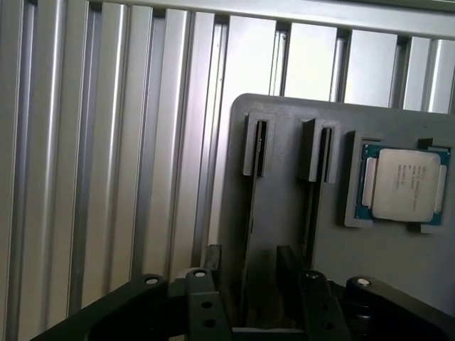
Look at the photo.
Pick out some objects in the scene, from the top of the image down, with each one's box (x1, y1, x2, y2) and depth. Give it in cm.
gray plastic tray: [220, 94, 455, 315]; 15.5 cm
silver CPU processor: [362, 148, 447, 223]; 16.3 cm

